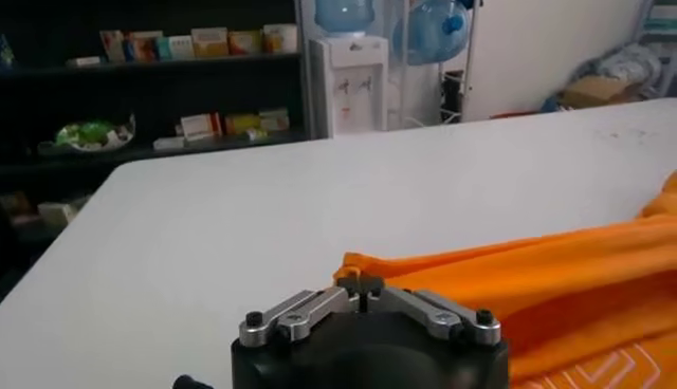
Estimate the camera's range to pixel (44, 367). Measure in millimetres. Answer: About 259 millimetres.
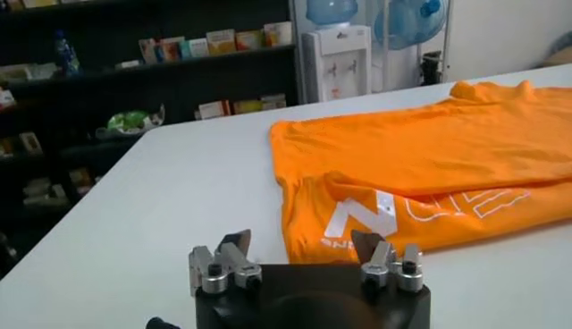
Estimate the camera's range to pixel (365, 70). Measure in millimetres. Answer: About 1536 millimetres.
